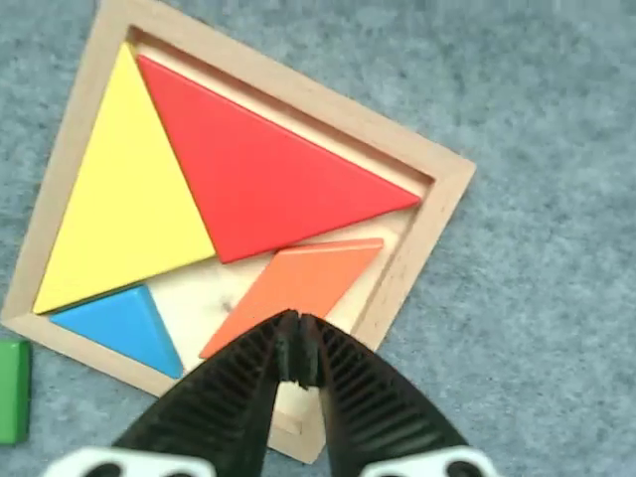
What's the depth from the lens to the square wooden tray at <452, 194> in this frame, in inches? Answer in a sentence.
The distance between the lens and the square wooden tray at <452, 194> is 5.5 inches.
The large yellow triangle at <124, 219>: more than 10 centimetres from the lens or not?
Yes.
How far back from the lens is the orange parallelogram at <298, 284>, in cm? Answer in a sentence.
Along the camera's viewing axis, the orange parallelogram at <298, 284> is 14.6 centimetres out.
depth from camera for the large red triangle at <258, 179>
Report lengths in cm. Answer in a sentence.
The depth of the large red triangle at <258, 179> is 13.8 centimetres.
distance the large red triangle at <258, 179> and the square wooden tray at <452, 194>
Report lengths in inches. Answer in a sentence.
The square wooden tray at <452, 194> lies at a distance from the large red triangle at <258, 179> of about 2.4 inches.
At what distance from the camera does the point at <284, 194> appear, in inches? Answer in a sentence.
The point at <284, 194> lies at roughly 5.5 inches from the camera.
